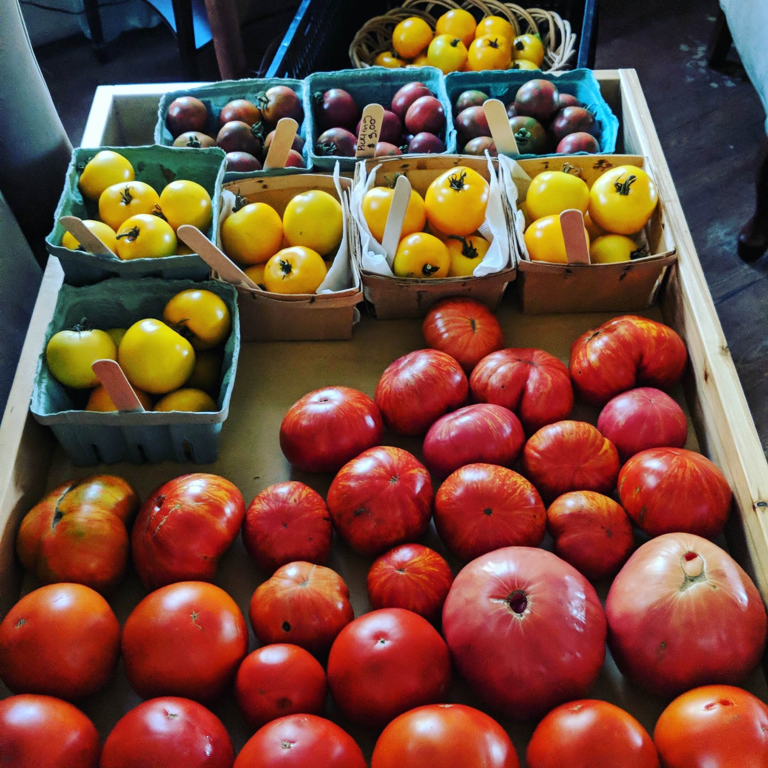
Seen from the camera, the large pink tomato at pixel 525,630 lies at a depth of 580 millimetres.
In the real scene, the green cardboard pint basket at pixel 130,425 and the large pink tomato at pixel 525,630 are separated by 278 millimetres, point to point.
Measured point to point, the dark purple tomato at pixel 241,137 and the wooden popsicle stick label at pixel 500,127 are 214 millimetres apart.
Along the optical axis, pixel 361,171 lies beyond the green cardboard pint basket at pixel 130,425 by 140 millimetres.
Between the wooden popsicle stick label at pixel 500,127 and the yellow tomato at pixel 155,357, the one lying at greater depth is the wooden popsicle stick label.
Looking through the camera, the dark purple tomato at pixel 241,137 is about 894 millimetres away.
